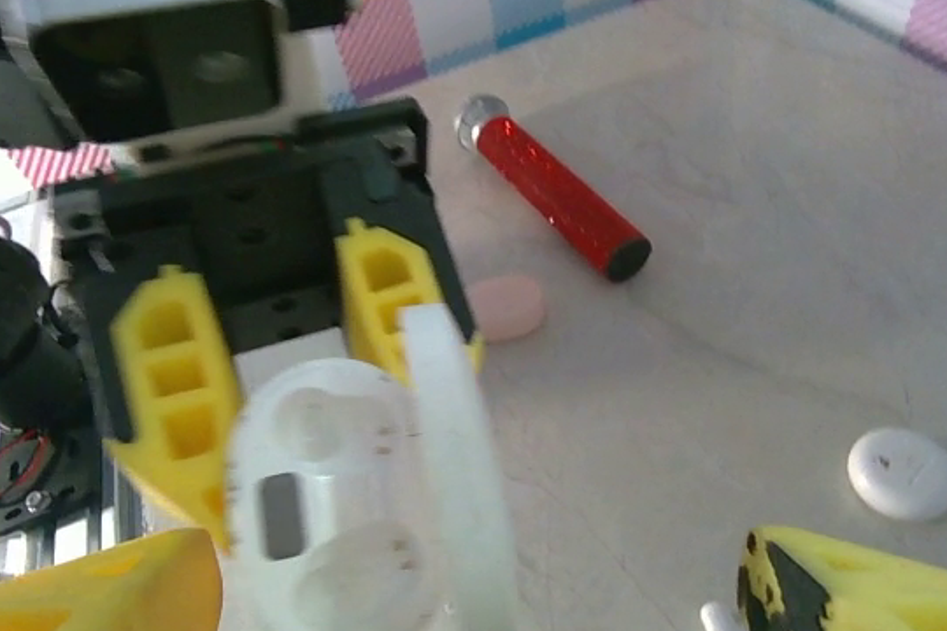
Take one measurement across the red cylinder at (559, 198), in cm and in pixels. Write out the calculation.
Real span ≈ 3.8 cm
Endpoints: (544, 216), (577, 178)
Span in pixels = sqrt((577 - 544)^2 + (216 - 178)^2) = 50 px
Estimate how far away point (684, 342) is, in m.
0.446
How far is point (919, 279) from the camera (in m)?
0.446
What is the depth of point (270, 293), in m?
0.194
